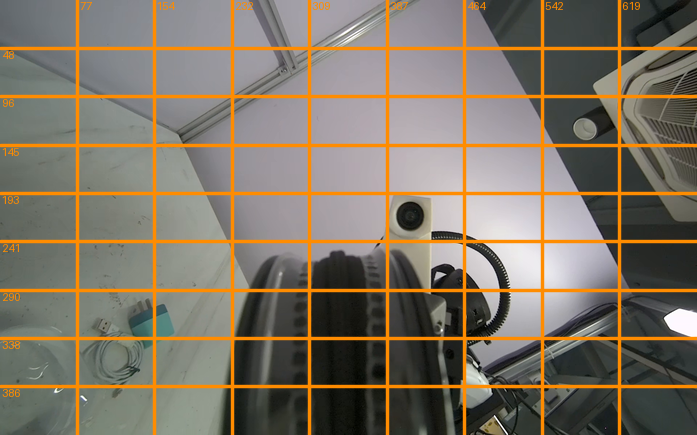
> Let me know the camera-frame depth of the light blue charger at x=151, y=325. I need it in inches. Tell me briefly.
Depth: 13.6 in.
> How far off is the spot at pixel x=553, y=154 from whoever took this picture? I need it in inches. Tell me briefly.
About 27.4 in.
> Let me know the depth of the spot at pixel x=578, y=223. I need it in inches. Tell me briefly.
Estimated at 27.2 in.
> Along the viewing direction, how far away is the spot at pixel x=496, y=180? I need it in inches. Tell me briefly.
About 27.9 in from the camera.
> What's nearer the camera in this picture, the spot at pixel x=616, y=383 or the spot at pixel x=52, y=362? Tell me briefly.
The spot at pixel x=52, y=362 is nearer.
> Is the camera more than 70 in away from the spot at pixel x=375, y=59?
no
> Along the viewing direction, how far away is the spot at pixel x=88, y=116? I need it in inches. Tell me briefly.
Depth: 17.6 in.
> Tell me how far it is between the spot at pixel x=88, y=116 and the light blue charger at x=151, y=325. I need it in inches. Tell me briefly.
I'd say 15.1 in.
